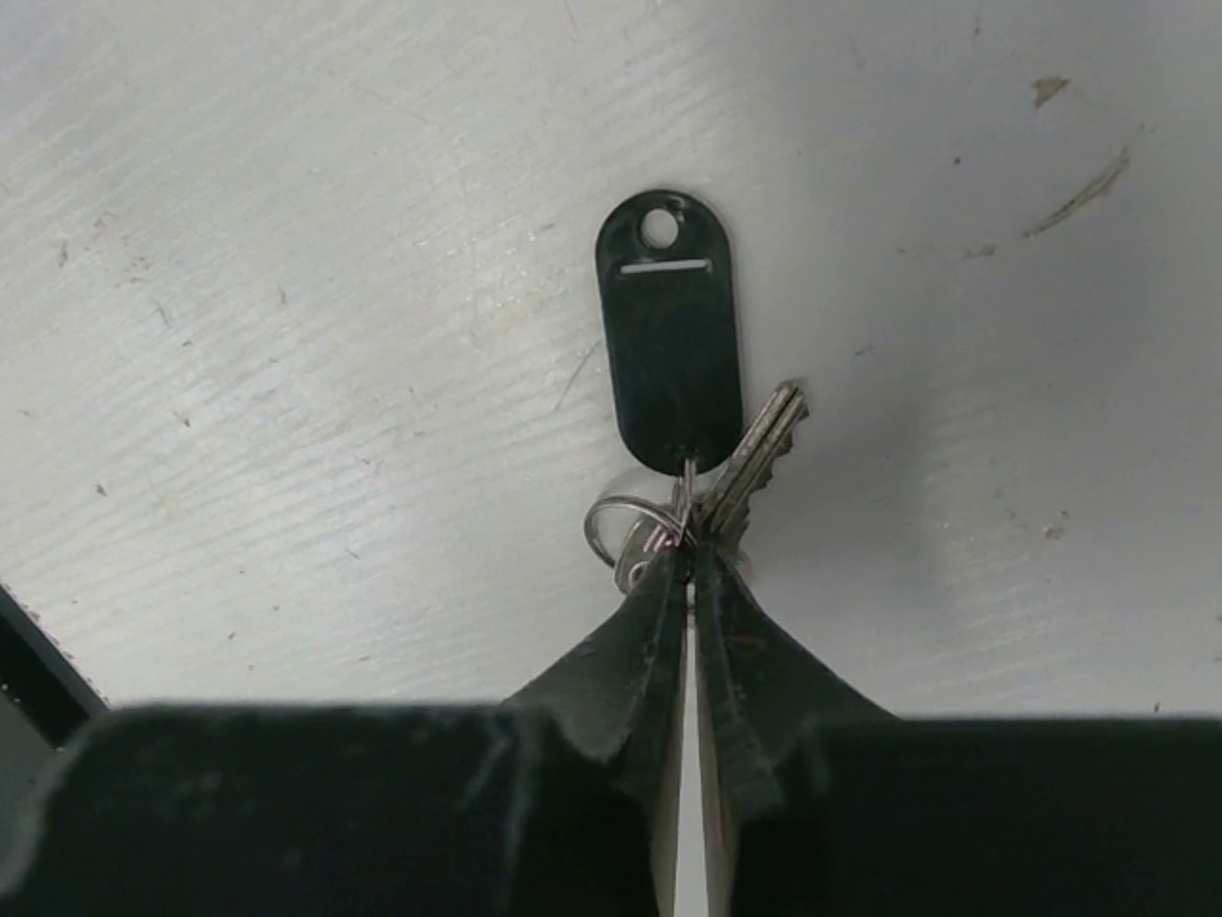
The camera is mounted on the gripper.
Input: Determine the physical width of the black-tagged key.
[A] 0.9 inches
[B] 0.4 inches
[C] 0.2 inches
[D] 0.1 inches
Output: [A]
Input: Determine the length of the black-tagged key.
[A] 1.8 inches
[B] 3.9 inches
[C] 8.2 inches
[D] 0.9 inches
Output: [A]
